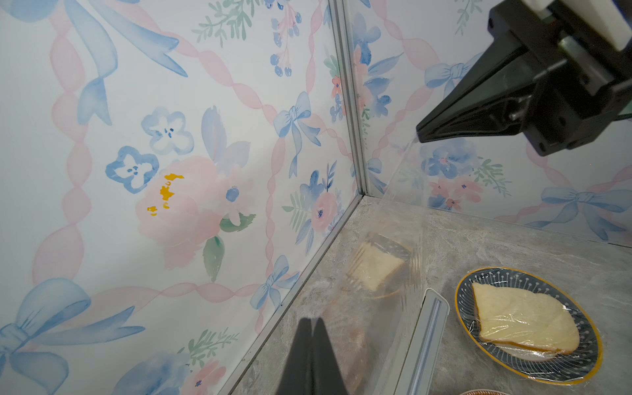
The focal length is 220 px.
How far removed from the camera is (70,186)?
27.9cm

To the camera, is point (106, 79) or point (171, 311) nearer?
point (106, 79)

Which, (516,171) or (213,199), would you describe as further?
(516,171)

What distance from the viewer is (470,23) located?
48.0cm

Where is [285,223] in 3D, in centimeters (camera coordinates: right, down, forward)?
(-7.2, 5.8, 60.5)

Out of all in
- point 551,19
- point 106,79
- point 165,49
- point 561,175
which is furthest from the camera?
point 561,175

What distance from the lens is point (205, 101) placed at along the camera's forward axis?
15.48 inches

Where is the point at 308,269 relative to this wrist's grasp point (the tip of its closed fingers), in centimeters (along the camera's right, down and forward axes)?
(-0.9, 14.8, 58.9)

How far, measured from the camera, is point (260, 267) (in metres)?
0.558

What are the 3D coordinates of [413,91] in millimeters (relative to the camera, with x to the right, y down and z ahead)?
(283, -284, 614)

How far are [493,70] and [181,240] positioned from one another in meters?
0.460

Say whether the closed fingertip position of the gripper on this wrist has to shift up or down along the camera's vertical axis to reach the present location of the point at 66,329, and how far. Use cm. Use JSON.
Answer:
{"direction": "down", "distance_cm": 11.1}

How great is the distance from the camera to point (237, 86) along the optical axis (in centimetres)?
43.7

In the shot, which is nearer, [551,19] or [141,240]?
[551,19]

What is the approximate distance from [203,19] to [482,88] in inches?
16.73

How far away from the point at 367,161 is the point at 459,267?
437 mm

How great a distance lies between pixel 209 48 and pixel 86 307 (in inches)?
16.48

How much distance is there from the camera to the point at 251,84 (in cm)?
46.1

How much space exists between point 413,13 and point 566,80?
51.3 centimetres

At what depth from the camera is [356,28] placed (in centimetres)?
61.0

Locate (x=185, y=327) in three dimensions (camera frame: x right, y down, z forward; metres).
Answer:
(-0.242, 0.228, 0.425)

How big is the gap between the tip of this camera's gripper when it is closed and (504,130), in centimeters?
21.7

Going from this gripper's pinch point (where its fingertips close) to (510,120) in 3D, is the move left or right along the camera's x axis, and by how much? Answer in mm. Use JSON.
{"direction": "right", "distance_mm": 160}

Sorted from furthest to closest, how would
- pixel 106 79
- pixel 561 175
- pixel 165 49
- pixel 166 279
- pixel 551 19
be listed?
pixel 561 175 → pixel 166 279 → pixel 165 49 → pixel 106 79 → pixel 551 19

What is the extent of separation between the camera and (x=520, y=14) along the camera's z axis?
0.506ft

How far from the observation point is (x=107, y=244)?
316 mm

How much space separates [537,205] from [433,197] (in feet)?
0.824
